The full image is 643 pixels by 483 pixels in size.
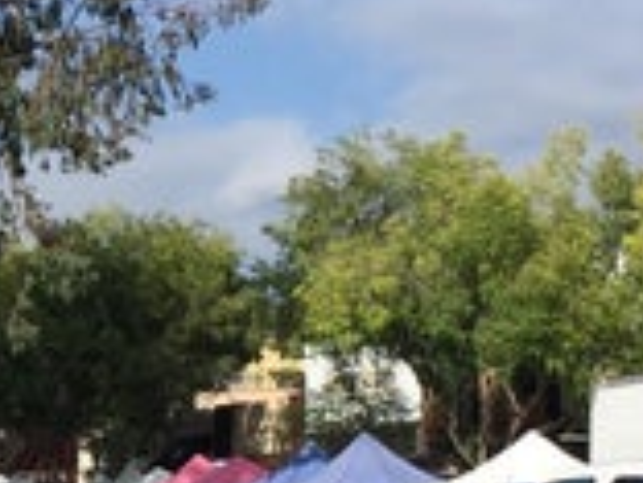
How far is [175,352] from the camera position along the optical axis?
60856 millimetres

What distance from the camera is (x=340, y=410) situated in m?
57.9

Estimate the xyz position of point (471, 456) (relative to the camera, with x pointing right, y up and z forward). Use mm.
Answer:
(3287, -4779, 53494)

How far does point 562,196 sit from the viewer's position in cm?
5079

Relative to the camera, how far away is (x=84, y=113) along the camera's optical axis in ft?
116

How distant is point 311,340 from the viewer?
52068mm

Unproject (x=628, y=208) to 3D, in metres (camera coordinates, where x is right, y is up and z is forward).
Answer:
(6.16, 0.65, 49.98)

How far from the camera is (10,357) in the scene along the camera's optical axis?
5950 centimetres

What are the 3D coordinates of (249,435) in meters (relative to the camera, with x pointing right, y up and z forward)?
(-2.14, -5.79, 70.82)

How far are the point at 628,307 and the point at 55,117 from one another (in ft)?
54.0

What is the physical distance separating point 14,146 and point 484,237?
47.7 feet

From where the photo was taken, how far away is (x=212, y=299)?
62.1 m

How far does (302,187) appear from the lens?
5351 centimetres

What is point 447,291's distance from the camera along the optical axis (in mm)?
48657
